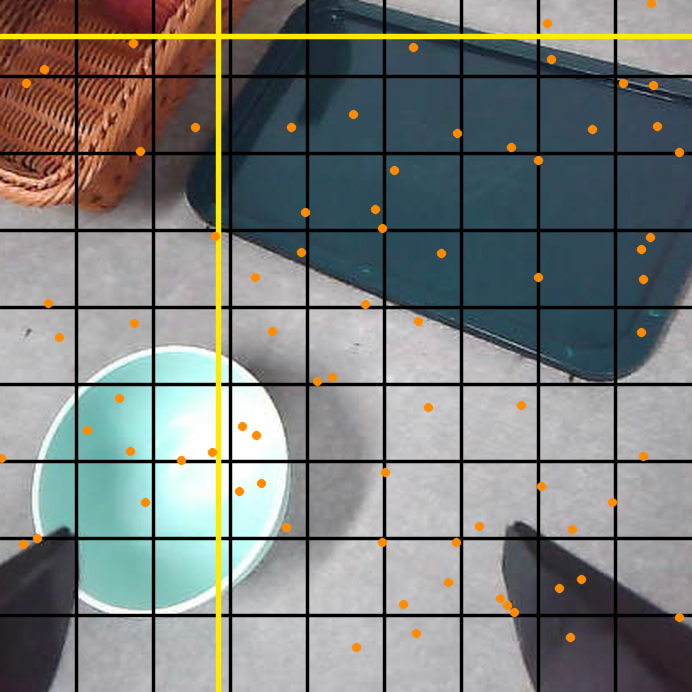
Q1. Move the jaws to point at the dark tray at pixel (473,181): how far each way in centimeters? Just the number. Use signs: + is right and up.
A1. [9.5, 1.7]

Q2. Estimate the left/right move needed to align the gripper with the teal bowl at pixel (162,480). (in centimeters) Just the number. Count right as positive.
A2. -6.6

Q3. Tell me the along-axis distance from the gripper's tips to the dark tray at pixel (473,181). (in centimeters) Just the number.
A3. 30.5

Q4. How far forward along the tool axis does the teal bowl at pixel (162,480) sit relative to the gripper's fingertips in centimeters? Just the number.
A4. 24.0

